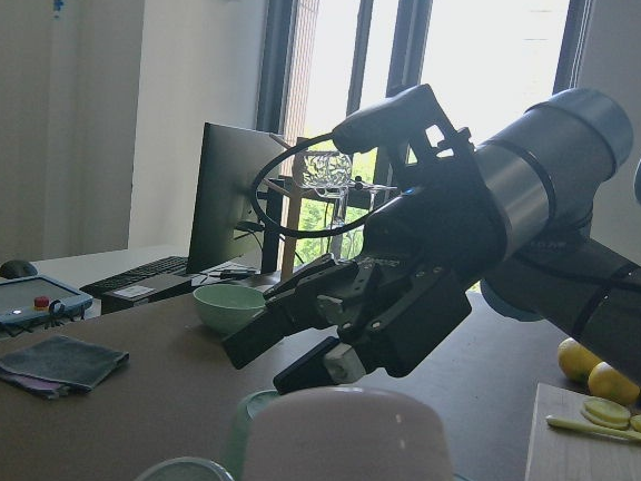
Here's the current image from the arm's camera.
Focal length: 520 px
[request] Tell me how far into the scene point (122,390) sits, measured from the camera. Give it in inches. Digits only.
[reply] 25
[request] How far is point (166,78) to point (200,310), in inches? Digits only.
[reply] 79
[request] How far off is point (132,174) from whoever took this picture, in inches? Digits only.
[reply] 97
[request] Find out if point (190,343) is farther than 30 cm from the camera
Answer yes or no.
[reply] yes
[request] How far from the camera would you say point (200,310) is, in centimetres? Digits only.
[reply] 85
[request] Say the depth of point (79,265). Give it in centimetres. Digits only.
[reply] 151
